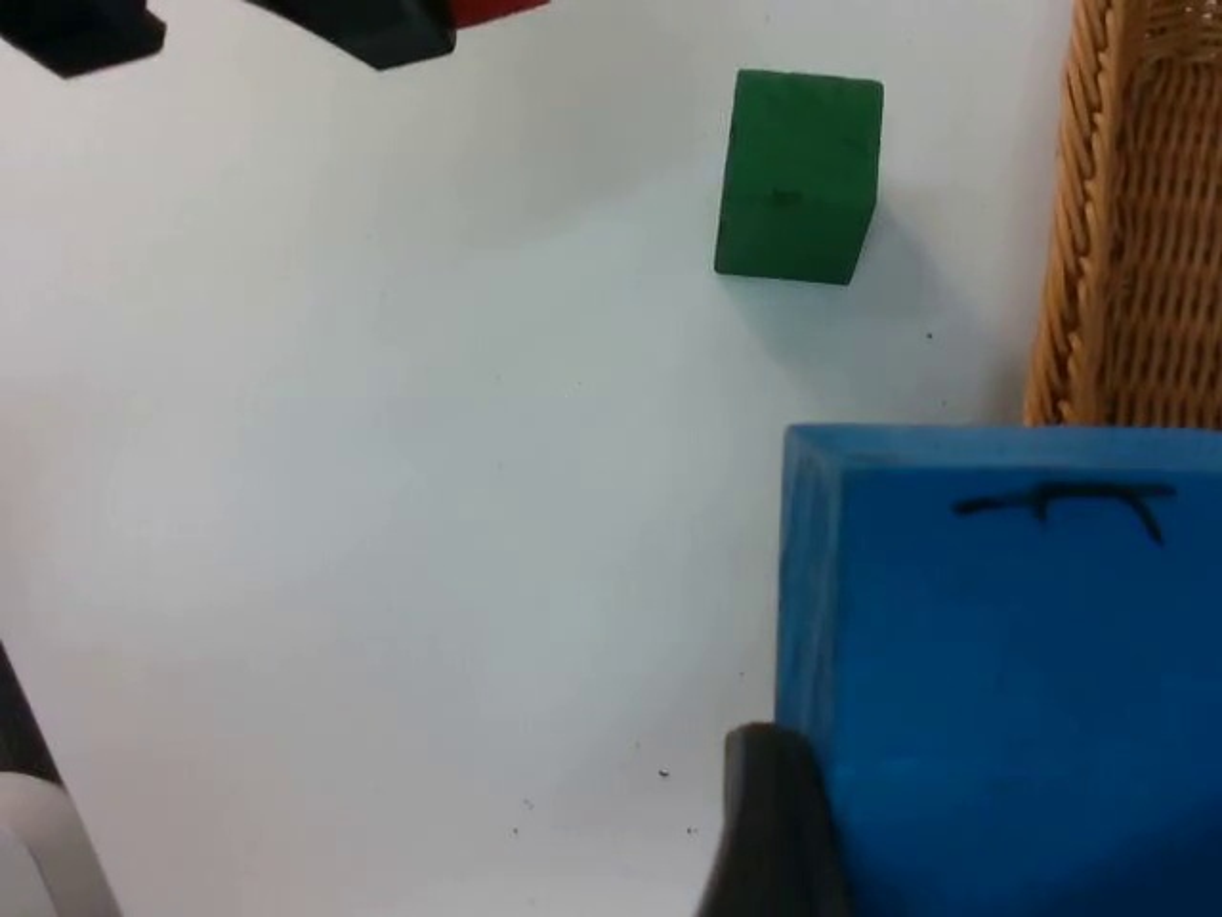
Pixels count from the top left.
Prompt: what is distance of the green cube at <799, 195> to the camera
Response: 36.6 centimetres.

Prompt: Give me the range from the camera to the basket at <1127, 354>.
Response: 39.1 centimetres.

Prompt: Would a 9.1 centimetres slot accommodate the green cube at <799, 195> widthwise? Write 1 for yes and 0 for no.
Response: 1

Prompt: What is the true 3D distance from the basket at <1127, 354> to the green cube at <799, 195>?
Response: 12.5 centimetres.

